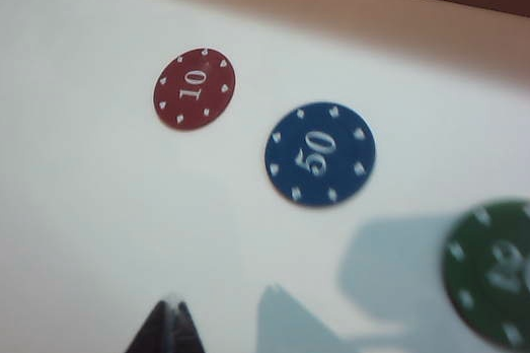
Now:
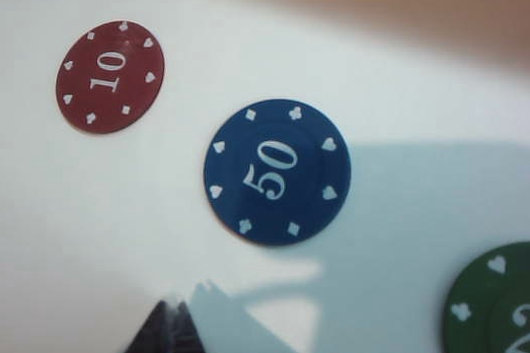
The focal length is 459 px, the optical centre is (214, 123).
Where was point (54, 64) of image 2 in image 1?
[152, 80]
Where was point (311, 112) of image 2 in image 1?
[346, 110]
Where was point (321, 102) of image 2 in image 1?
[353, 103]
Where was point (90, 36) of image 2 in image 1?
[179, 59]
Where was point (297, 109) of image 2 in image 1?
[335, 108]
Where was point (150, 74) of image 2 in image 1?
[225, 86]
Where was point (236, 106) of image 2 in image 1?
[289, 107]
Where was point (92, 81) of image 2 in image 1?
[181, 92]
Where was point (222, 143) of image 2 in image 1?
[279, 134]
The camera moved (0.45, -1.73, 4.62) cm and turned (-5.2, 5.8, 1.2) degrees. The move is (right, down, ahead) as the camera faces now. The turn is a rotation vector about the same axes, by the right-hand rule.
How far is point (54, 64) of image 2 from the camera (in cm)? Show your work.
Match in image 1: (152, 80)
Lens distortion: small
With the camera's turn undone = (152, 80) rotated by (5.2, -5.8, -1.2) degrees = (101, 38)
Shift in x = 101 - 54 = 47 px
Pixels from centre = 101 - 214 = -113 px
Depth = (focal length * move right - pixels from centre * move ahead) / shift = (459 * 0.45 - (-113) * 4.62) / 47 = (206.55 - (-522.06)) / 47 = 728.61 / 47 = 15.5 cm
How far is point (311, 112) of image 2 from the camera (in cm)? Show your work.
Match in image 1: (346, 110)
Lens distortion: small
With the camera's turn undone = (346, 110) rotated by (5.2, -5.8, -1.2) degrees = (297, 67)
Shift in y = 67 - 112 = -45 px
Pixels from centre = 67 - 123 = -56 px
Depth = (focal length * move down - pixels from centre * move ahead) / shift = (459 * (-1.73) - (-56) * 4.62) / (-45) = (-794.07 - (-258.72)) / (-45) = -535.35 / (-45) = 11.9 cm
